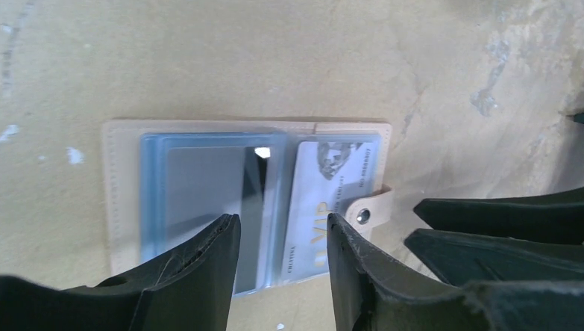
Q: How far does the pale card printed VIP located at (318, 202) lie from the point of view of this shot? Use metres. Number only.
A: 0.19
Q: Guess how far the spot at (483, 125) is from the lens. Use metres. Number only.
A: 0.26
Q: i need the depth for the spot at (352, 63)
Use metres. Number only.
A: 0.18
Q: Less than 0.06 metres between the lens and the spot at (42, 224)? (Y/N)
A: N.
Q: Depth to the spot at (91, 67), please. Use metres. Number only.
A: 0.12
